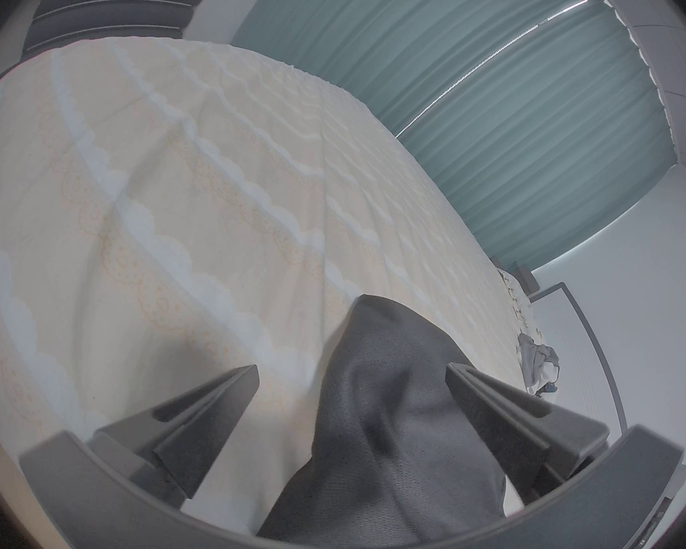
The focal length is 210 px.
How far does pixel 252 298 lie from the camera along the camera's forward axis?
0.097 metres

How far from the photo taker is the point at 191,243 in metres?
0.086

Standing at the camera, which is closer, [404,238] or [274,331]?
[274,331]

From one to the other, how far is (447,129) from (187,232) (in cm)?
162.4

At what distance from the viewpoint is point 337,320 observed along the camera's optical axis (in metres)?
0.130

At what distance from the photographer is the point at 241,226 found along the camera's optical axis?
111 mm

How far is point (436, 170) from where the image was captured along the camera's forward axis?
1.328 metres

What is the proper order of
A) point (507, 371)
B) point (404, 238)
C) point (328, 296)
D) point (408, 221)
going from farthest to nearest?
point (507, 371)
point (408, 221)
point (404, 238)
point (328, 296)

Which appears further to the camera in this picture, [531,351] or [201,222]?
[531,351]

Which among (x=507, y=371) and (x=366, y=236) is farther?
(x=507, y=371)

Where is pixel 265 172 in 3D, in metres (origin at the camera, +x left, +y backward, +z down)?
(0.060, -0.145, -0.078)

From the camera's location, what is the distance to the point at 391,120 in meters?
1.203

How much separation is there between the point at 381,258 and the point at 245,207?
0.429 feet

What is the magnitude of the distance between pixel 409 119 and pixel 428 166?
0.367 m

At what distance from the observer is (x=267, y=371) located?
86 millimetres

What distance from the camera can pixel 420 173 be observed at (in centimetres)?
84.3

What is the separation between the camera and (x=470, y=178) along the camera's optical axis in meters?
1.277

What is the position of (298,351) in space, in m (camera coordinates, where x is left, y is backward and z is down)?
(0.023, -0.101, 0.039)

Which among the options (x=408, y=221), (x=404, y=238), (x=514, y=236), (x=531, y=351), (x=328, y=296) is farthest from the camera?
(x=514, y=236)

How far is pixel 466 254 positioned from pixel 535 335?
2.633 feet

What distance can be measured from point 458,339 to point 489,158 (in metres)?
1.552

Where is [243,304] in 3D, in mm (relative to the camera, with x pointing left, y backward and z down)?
(47, -93, 15)

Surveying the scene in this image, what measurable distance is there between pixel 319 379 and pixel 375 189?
0.270 m
